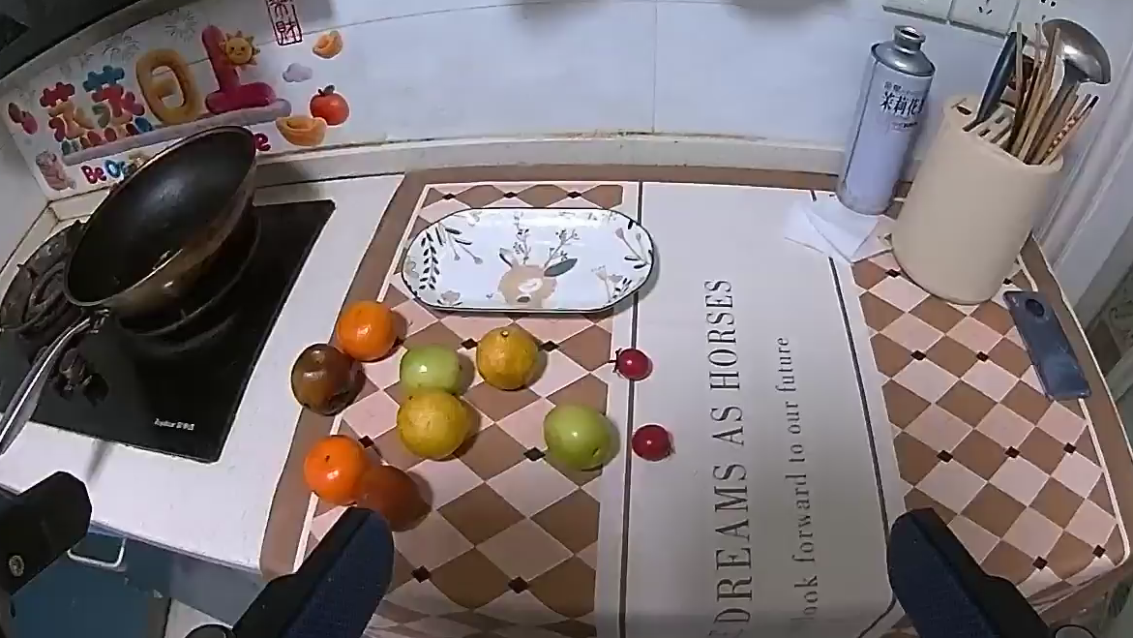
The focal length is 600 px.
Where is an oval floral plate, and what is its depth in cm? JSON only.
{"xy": [479, 258], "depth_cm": 66.4}
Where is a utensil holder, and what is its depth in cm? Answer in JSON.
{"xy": [973, 200], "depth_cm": 53.6}
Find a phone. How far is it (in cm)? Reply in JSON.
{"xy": [1043, 336], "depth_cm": 59.3}
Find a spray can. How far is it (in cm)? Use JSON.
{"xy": [898, 78], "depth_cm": 57.2}
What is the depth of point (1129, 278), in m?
0.65
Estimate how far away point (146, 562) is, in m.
0.52
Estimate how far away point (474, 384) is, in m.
0.57
